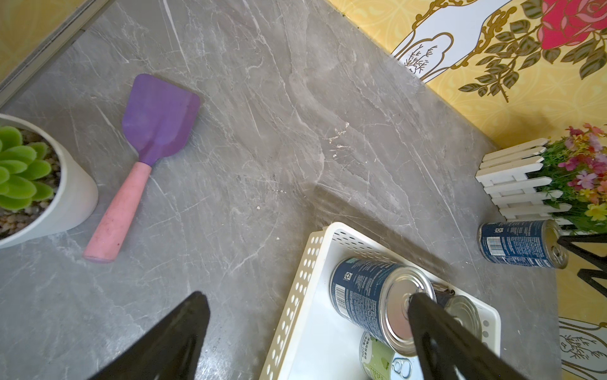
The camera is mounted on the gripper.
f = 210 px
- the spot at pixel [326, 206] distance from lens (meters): 0.35
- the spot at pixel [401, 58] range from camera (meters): 0.52
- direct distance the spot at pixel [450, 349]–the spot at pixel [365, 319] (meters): 0.20
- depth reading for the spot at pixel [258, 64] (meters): 0.35
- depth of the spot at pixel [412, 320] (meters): 0.09
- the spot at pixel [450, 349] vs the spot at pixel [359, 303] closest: spot at pixel [450, 349]
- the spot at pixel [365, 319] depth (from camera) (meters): 0.24
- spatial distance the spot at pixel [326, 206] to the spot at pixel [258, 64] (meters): 0.25
